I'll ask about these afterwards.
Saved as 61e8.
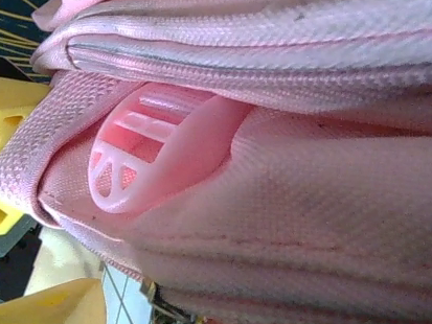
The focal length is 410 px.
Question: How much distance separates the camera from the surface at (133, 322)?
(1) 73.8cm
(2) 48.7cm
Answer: 2

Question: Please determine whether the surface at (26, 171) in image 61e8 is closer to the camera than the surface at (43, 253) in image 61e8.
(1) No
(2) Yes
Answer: 2

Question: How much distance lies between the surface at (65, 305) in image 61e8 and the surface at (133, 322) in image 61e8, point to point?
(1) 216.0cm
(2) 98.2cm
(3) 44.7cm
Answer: 3

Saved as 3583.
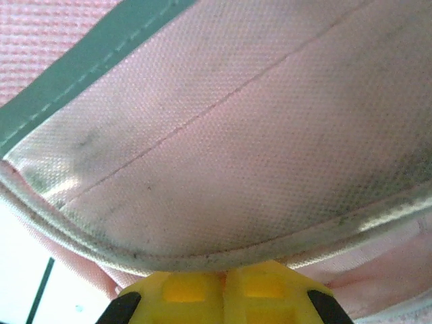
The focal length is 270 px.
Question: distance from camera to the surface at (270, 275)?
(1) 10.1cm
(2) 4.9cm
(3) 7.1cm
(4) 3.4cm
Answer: 3

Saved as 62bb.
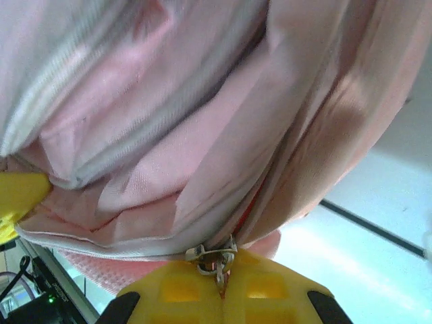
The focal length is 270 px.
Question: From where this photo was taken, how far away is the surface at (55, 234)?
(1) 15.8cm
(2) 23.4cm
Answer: 1

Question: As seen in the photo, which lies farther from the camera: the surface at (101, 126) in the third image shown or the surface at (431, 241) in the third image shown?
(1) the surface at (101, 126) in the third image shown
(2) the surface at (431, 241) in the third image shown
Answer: 1

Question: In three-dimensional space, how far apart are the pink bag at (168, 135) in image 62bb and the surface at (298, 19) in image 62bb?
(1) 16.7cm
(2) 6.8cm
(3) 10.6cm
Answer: 2

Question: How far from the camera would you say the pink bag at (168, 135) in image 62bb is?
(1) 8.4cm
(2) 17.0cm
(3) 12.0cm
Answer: 3

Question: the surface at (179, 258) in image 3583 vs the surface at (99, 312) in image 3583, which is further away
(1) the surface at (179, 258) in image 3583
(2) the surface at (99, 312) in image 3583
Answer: 2

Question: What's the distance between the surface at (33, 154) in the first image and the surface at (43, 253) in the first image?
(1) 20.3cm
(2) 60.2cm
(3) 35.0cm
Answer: 2

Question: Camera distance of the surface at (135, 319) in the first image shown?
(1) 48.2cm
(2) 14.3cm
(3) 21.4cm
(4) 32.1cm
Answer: 1

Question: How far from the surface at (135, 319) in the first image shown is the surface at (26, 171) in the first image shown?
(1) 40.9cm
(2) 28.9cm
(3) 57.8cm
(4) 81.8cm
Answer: 1

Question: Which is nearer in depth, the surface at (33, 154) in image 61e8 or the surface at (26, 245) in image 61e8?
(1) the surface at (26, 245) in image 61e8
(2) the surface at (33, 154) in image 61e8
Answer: 2

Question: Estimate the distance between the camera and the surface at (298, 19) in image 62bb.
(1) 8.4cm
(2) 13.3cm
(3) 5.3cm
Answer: 1

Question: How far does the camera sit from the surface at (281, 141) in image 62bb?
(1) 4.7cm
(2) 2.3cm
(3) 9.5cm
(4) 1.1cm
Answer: 3

